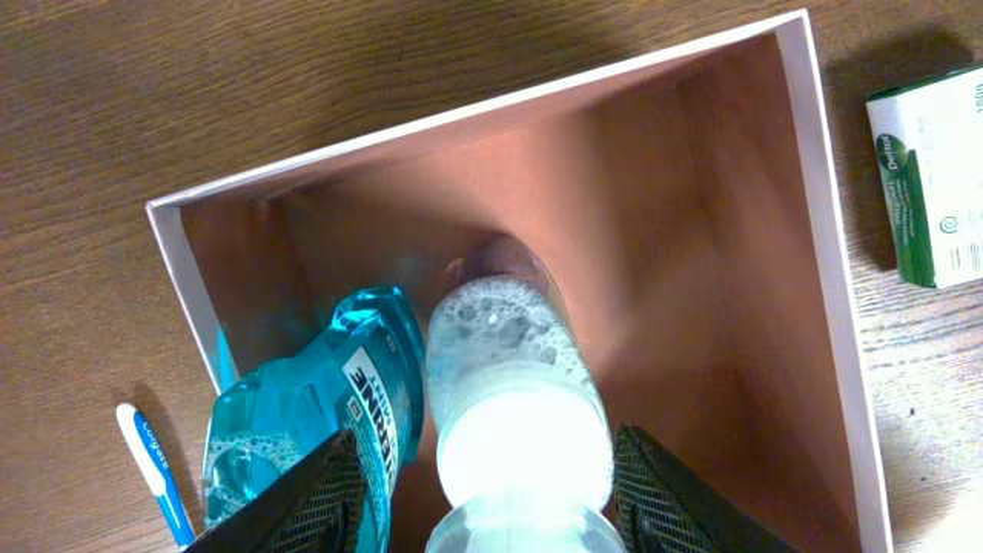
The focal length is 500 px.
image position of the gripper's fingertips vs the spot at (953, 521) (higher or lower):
higher
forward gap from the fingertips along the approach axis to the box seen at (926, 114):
5.4 inches
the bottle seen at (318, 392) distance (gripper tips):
2.0 inches
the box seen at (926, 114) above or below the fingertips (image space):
above
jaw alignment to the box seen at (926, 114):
6.9 inches right and 1.7 inches up
